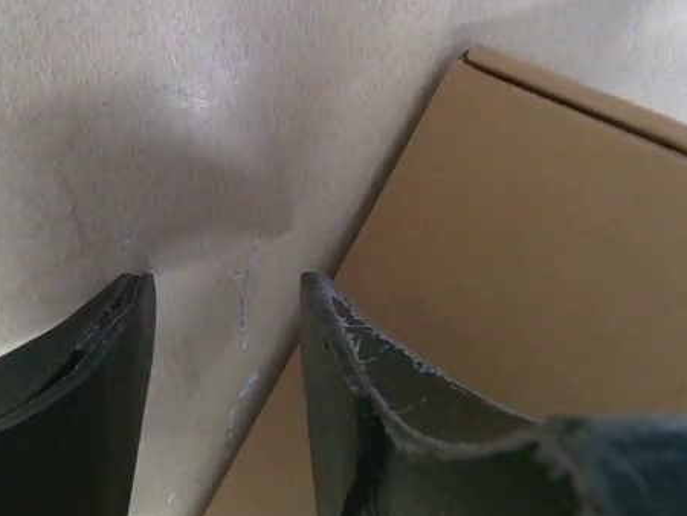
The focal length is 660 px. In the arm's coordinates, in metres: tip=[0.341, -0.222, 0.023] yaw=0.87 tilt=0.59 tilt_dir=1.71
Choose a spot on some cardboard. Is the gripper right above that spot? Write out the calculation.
Cardboard: pixel (623, 272)
Spot straight below the gripper: (207, 263)
Offset right in the image: about 0.058 m
Offset up in the image: about 0.019 m
Image right, in the arm's axes = (cos(yaw), sin(yaw)) = (cos(0.87), sin(0.87)) = (0.645, 0.764)
Image up, in the arm's axes = (-sin(yaw), cos(yaw)) = (-0.764, 0.645)
Move = offset right * image right + offset up * image up = 0.058 * (0.645, 0.764) + 0.019 * (-0.764, 0.645) = (0.023, 0.057) m
New position = tip + move = (0.341, -0.222) + (0.023, 0.057) = (0.364, -0.165) m
Distance to move = sqrt(0.023^2 + 0.057^2) = 0.061 m
Lined up (within 0.02 m)? 0.061 >= 0.02, so no
